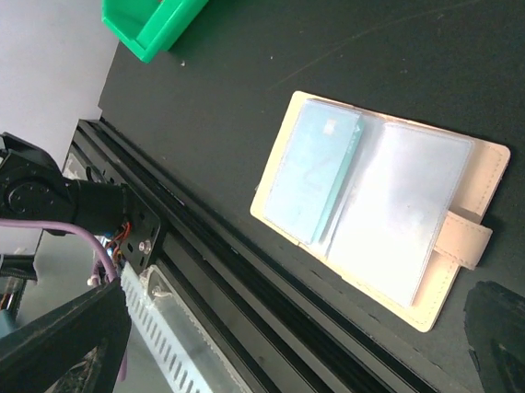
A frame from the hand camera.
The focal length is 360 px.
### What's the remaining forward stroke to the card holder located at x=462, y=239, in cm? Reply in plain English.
Along the gripper's pointing direction, the card holder located at x=462, y=239 lies ahead of the fingertips by 7.4 cm.

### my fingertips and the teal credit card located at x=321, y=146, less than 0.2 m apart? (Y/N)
Y.

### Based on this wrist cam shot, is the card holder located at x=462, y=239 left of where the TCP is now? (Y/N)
N.

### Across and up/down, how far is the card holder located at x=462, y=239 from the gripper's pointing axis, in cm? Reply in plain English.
The in-plane displacement from the gripper axis to the card holder located at x=462, y=239 amounts to 8.2 cm right and 3.3 cm down.

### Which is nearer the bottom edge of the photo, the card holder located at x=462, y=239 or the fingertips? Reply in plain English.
The fingertips are nearer the bottom of the photo than the card holder located at x=462, y=239.

